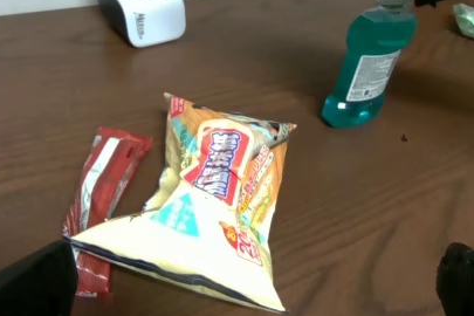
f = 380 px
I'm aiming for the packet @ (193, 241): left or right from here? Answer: Left.
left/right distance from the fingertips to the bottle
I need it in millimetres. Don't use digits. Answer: Right one hundred twenty millimetres.
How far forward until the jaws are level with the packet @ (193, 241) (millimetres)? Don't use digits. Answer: One hundred fourteen millimetres.
